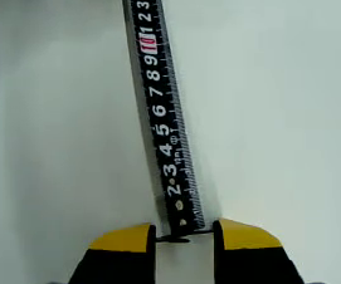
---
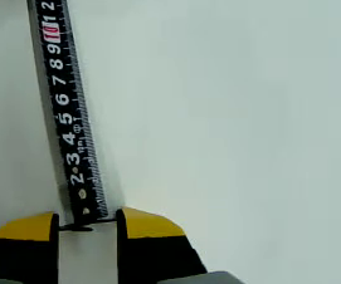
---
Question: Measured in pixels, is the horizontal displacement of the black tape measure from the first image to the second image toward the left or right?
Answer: left

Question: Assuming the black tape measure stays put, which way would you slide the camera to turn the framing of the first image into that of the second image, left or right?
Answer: right

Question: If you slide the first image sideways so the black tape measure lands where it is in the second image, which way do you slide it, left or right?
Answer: left

